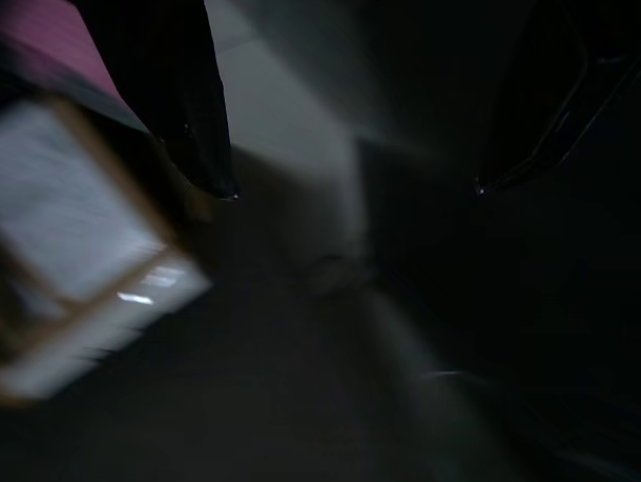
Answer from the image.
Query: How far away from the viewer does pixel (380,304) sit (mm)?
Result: 837 millimetres
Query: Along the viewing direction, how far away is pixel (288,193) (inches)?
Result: 31.2 inches
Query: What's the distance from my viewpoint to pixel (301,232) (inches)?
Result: 32.7 inches
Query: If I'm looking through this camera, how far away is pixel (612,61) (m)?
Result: 0.065 metres
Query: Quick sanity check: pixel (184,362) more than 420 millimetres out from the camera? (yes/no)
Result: yes
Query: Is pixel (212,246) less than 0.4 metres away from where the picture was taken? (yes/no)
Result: no
